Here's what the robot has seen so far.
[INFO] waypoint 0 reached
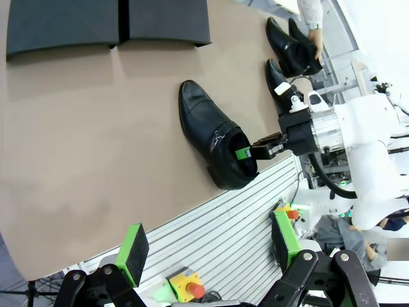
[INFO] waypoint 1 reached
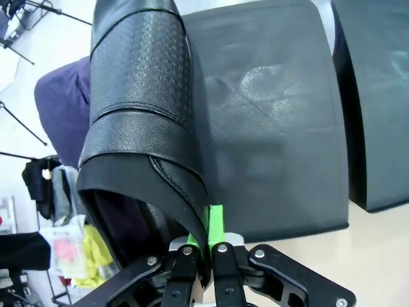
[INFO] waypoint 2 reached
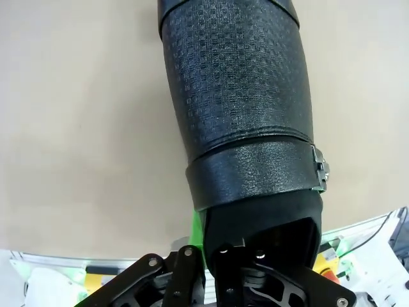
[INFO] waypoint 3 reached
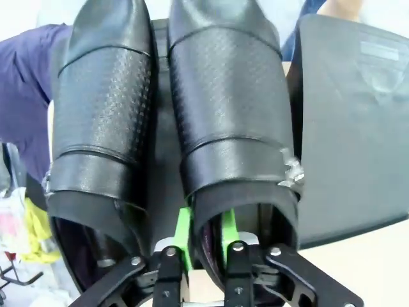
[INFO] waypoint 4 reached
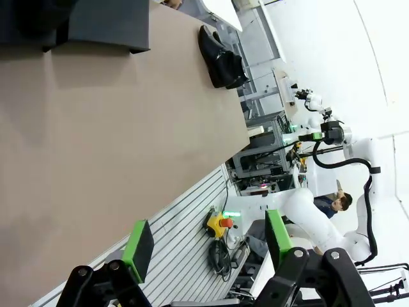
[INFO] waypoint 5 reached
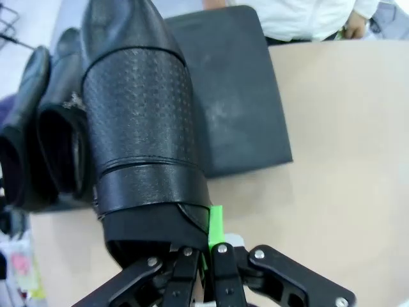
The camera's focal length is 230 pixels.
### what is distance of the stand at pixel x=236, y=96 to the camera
approximately 31.4 centimetres

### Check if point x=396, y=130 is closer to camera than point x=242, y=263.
nope

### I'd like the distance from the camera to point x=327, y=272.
approximately 32.5 centimetres

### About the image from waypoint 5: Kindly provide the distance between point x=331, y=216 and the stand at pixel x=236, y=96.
approximately 25.2 centimetres

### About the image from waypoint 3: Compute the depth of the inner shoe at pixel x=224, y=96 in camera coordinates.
approximately 13.1 centimetres

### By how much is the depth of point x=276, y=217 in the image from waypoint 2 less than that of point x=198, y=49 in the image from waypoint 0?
48.5 centimetres

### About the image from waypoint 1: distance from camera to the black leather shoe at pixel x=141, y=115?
approximately 11.6 centimetres

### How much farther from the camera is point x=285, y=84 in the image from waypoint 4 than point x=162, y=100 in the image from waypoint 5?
247.5 centimetres

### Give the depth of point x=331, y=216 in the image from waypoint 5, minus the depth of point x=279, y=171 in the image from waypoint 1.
12.5 centimetres

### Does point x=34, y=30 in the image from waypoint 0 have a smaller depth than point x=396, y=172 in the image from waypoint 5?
yep

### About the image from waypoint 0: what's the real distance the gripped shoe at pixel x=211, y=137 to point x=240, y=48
approximately 38.3 centimetres

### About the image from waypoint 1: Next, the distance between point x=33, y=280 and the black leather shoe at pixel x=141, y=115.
approximately 250.7 centimetres

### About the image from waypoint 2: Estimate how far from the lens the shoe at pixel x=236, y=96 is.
approximately 9.7 centimetres

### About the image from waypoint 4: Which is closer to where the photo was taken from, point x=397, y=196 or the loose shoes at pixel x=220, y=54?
the loose shoes at pixel x=220, y=54

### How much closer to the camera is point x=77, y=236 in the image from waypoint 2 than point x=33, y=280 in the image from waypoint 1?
137.0 centimetres

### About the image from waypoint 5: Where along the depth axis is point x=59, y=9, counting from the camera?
approximately 176.7 centimetres

